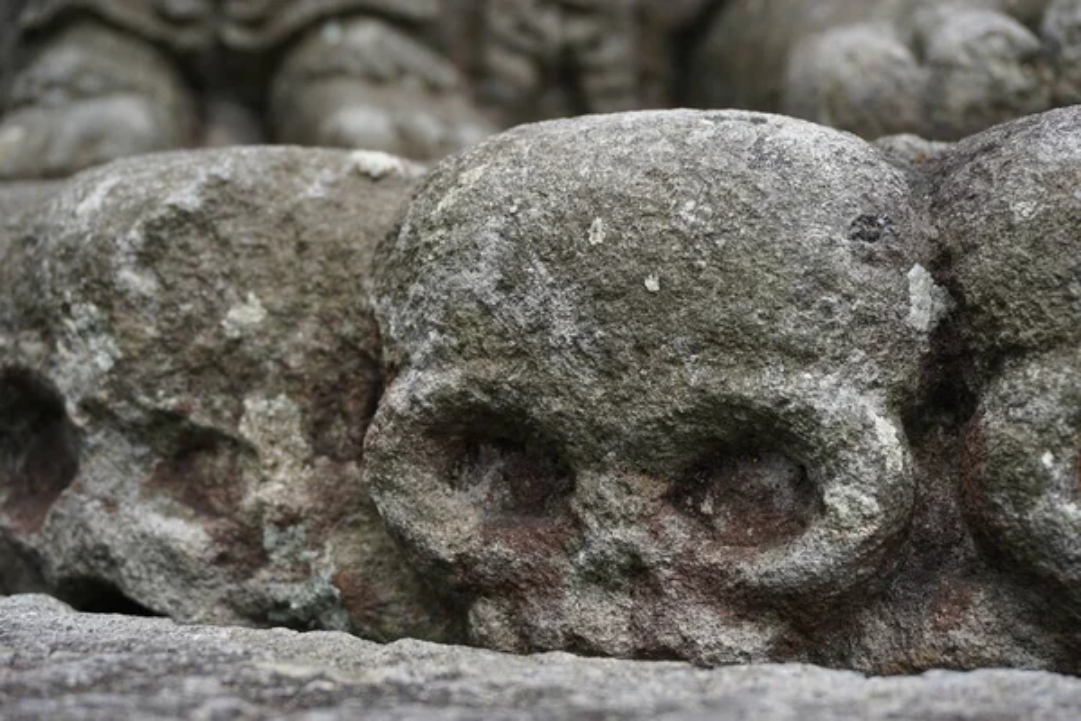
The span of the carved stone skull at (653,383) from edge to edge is 8.2 inches.
